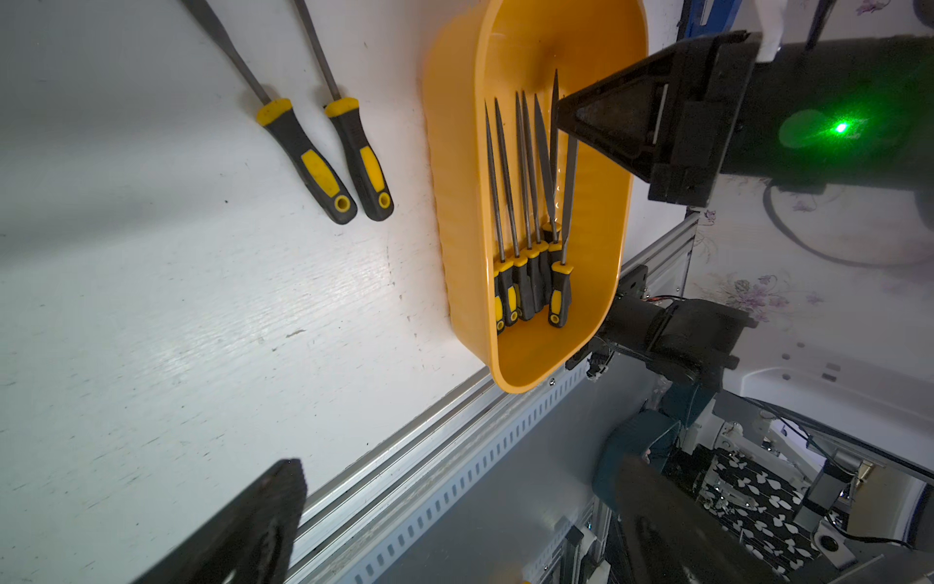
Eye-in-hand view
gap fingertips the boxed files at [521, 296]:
20.9 cm
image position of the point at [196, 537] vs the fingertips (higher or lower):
lower
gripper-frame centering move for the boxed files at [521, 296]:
5.3 cm to the right; 5.1 cm down
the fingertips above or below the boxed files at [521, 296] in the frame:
below
